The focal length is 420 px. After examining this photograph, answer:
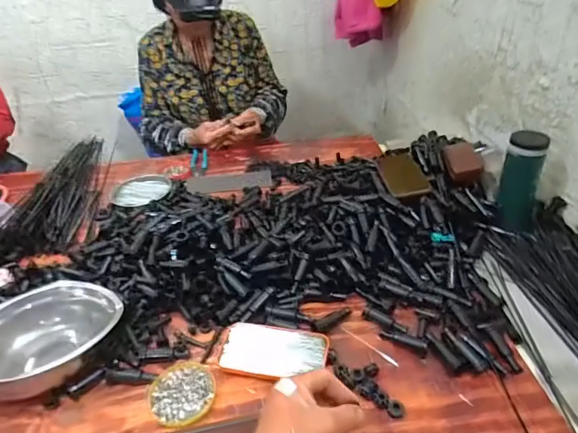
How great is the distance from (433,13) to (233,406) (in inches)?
46.76

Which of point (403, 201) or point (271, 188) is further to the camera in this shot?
point (271, 188)

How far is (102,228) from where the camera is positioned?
0.852 meters

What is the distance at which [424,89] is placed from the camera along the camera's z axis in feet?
4.471

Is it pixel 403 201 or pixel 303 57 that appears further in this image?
pixel 303 57

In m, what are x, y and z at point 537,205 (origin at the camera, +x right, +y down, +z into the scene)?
(0.467, -0.021, 0.788)

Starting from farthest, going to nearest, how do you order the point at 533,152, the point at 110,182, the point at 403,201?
1. the point at 110,182
2. the point at 403,201
3. the point at 533,152

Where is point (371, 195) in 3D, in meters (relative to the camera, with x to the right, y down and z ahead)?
(0.162, -0.041, 0.824)

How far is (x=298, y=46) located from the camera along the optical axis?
1853mm

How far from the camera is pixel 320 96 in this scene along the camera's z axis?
1980mm

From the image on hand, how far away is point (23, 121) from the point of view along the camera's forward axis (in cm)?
186.1

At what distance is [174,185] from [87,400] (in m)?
0.532

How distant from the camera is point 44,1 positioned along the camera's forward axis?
5.351 ft

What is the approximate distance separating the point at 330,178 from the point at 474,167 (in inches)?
11.95

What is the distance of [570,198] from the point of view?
0.757 metres

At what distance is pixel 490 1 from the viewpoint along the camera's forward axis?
93.5 centimetres

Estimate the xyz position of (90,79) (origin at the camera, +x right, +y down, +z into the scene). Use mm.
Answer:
(-858, -594, 1819)

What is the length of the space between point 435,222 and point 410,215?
0.163ft

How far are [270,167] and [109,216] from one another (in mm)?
383

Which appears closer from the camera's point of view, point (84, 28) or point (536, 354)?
point (536, 354)

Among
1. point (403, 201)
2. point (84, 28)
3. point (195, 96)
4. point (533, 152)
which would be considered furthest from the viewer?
point (84, 28)

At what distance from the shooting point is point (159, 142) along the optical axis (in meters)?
1.310

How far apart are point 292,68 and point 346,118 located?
0.347 meters
